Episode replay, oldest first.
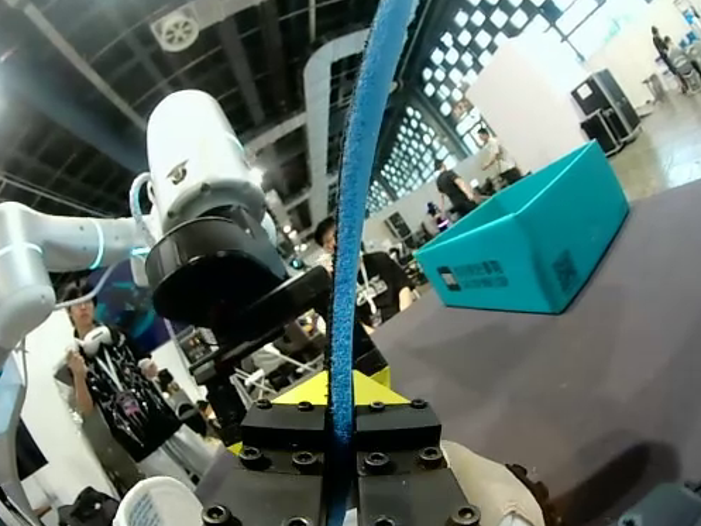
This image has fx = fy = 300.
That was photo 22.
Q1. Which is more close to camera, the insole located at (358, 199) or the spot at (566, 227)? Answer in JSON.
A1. {"result": "insole located at (358, 199)"}

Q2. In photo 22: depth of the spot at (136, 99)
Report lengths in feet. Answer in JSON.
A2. {"result_ft": 12.3}

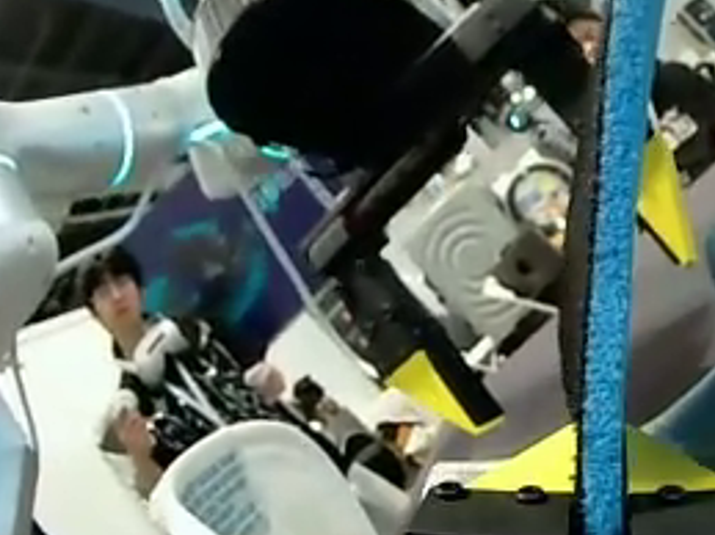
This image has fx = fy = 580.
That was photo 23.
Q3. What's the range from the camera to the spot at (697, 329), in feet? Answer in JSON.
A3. {"result_ft": 1.2}

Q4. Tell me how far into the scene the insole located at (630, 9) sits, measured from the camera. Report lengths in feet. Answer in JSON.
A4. {"result_ft": 0.2}

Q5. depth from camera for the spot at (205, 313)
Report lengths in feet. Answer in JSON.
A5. {"result_ft": 6.4}

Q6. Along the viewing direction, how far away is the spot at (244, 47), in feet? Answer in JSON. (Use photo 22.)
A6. {"result_ft": 13.8}

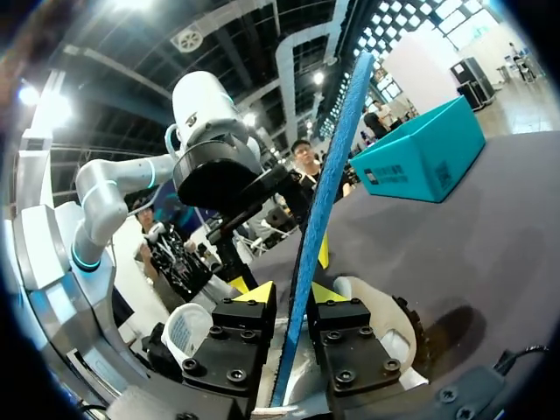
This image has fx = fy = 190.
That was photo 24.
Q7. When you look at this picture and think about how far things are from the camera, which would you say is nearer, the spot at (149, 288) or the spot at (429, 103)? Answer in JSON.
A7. {"result": "spot at (149, 288)"}

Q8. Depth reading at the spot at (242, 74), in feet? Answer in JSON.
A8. {"result_ft": 15.3}

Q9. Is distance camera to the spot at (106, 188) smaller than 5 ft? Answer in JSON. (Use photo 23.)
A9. {"result": true}

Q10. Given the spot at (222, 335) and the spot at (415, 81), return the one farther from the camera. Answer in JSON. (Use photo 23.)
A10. {"result": "spot at (222, 335)"}

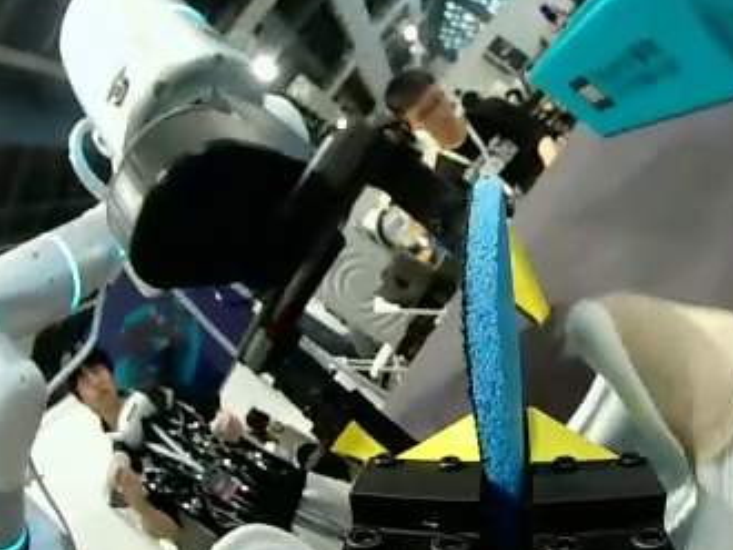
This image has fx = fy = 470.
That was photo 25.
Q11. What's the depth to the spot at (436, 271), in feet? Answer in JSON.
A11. {"result_ft": 8.8}

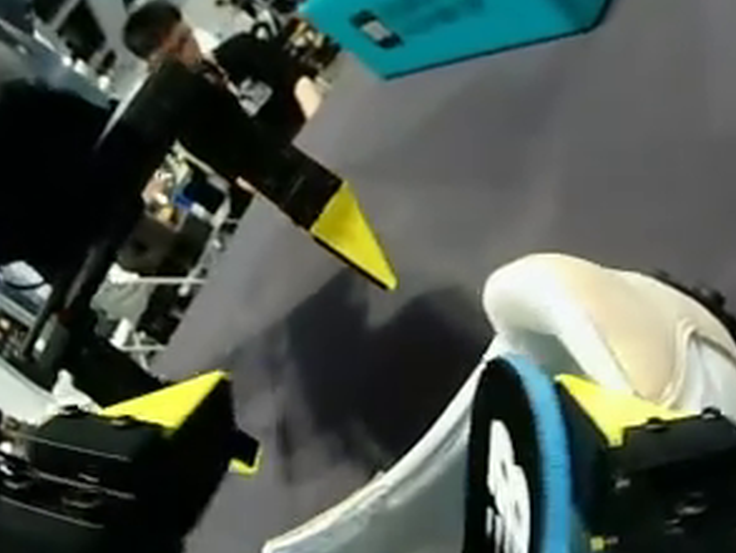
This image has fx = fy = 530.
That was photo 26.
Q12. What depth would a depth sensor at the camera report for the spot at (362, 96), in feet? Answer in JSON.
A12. {"result_ft": 2.2}

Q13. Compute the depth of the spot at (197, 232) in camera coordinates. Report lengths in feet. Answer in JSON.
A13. {"result_ft": 8.6}

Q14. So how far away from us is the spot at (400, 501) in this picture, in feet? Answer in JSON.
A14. {"result_ft": 0.5}

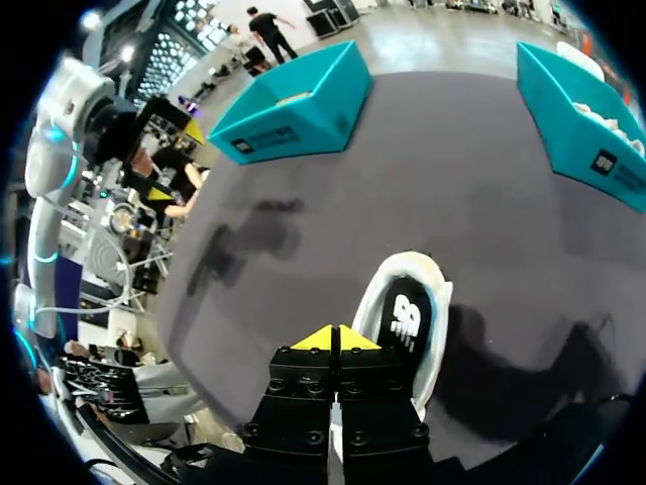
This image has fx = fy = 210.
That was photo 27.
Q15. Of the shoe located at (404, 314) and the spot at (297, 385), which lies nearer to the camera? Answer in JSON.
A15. {"result": "spot at (297, 385)"}

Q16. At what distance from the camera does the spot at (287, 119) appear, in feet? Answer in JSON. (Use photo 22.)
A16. {"result_ft": 20.9}

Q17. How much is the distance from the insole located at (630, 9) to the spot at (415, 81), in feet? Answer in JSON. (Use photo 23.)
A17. {"result_ft": 0.5}

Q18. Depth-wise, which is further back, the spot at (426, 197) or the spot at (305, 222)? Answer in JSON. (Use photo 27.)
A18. {"result": "spot at (305, 222)"}

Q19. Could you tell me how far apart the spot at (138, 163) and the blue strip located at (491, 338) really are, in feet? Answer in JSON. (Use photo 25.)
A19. {"result_ft": 0.4}

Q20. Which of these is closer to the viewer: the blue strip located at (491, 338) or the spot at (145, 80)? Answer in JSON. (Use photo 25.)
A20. {"result": "blue strip located at (491, 338)"}

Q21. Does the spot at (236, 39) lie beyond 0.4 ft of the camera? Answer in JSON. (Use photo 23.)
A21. {"result": true}

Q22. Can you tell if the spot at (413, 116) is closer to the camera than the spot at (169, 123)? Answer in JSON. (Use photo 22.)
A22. {"result": false}

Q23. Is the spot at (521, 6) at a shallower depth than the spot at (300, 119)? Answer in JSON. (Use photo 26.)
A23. {"result": true}

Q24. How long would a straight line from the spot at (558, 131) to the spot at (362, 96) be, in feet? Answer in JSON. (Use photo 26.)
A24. {"result_ft": 1.4}

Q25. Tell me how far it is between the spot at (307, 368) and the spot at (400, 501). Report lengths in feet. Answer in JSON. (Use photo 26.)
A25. {"result_ft": 0.9}

